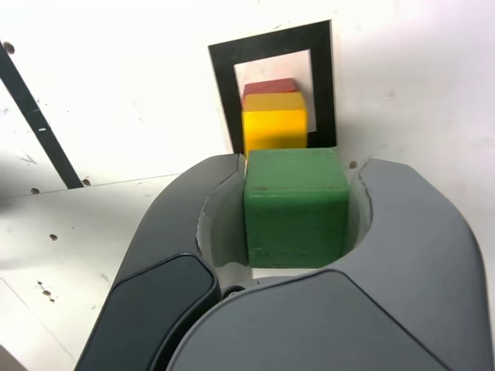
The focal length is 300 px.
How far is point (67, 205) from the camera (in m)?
0.339
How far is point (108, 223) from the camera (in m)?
0.350
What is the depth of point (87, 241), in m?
0.368
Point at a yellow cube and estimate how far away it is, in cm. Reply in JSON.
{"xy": [274, 116], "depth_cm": 18.6}
